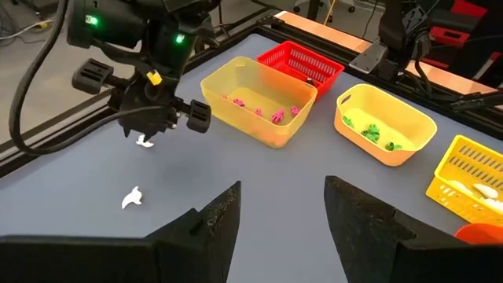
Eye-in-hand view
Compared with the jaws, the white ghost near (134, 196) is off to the left.
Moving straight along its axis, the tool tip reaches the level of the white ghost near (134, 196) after 23 centimeters.
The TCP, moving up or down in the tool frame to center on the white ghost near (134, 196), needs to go 14 centimeters down.
